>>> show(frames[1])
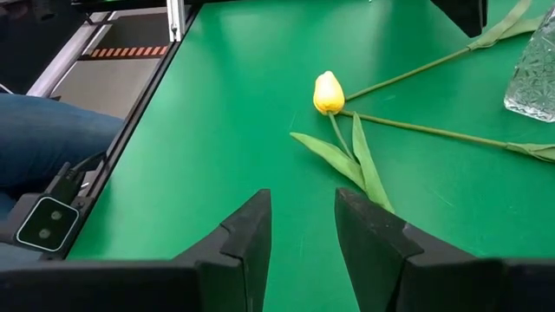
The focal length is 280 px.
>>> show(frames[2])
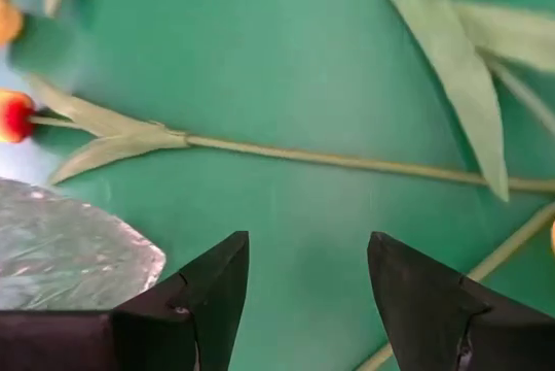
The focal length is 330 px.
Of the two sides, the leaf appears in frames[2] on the right.
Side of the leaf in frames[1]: right.
